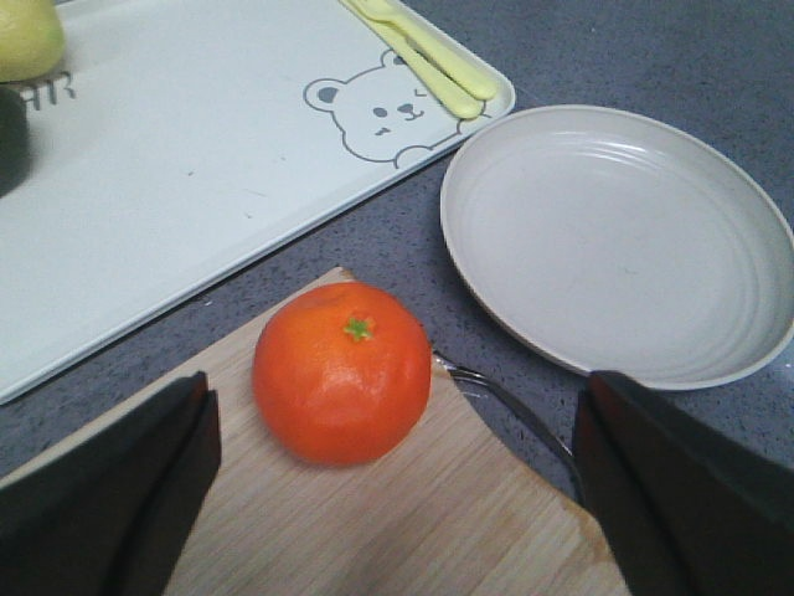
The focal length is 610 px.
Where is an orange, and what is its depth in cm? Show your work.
Pixel: (340, 379)
Edge pixels: (277, 437), (405, 309)
Size in the image = √((405 - 277)² + (437 - 309)²) = 181 px
Physical size ≈ 6.9 cm
Distance = focal length · physical size / size in the image = 610 · 6.9 / 181 = 23.3 cm
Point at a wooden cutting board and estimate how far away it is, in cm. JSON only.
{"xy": [448, 515], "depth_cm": 24.4}
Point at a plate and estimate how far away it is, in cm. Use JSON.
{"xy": [608, 236], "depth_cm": 36.3}
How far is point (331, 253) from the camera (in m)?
0.332
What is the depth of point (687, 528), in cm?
7.9
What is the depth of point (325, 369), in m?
0.220
